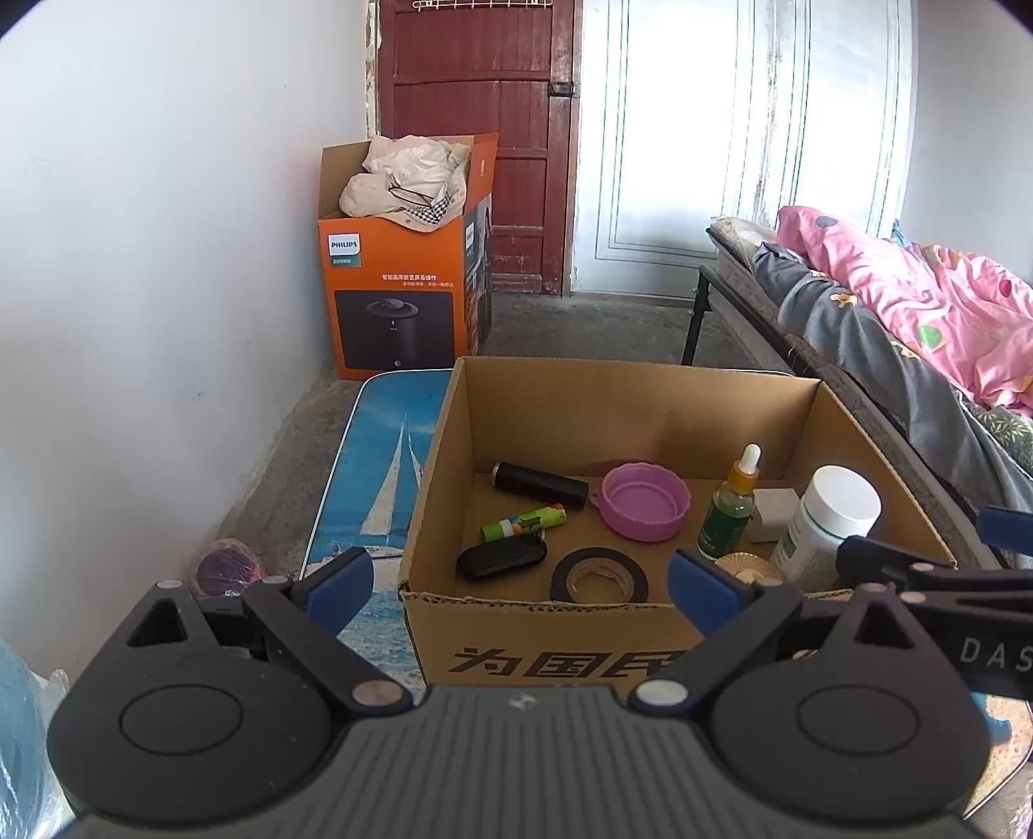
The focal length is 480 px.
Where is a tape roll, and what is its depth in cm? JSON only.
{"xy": [611, 563], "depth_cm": 33.4}
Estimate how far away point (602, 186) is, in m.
1.84
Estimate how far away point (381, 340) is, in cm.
141.1
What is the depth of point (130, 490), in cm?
65.9
